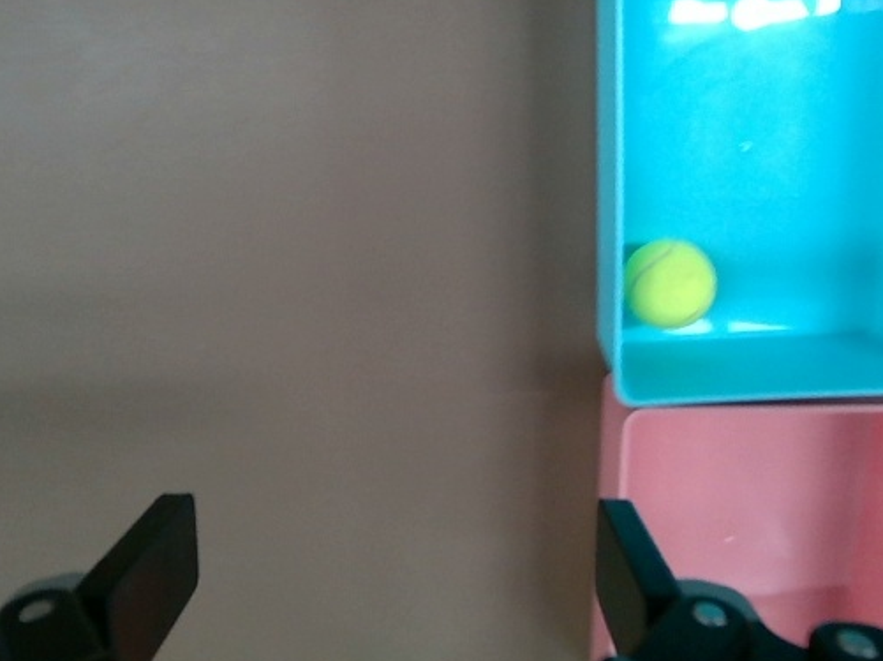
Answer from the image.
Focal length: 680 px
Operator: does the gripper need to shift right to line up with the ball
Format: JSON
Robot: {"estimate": true}
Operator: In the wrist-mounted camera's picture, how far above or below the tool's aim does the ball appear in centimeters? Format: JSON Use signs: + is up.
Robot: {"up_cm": 1.0}
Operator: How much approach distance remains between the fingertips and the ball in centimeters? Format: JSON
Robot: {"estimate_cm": 31.3}
